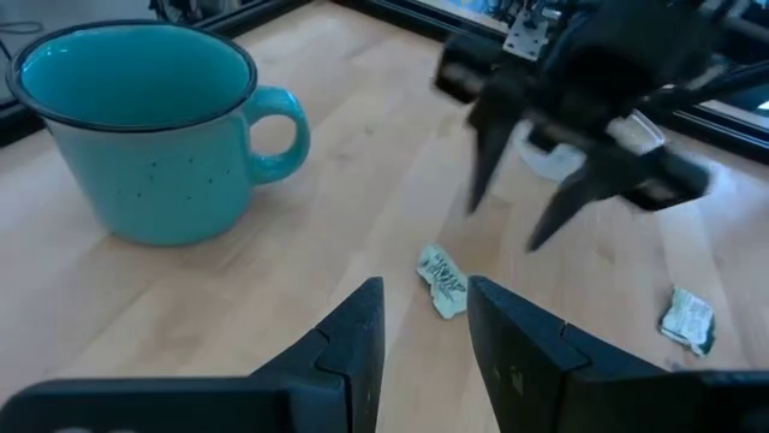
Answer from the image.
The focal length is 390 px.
**From the fingertips, how would one move along the gripper's axes to arrive at the mug @ x=145, y=96 (centimetres)? No need to be exact. Digits only. Positive means right and down and forward.**
[-16, -5, 16]

**Gripper needs to face the handle. What's the shift across and up/down (centimetres)? No need to be exact. Digits only. Count right and down as positive.**
[-8, -4]

**Compute the distance along the gripper's forward axis from the finger tips to the handle. Give it in centimetres. No need to be exact. Digits only.**
15

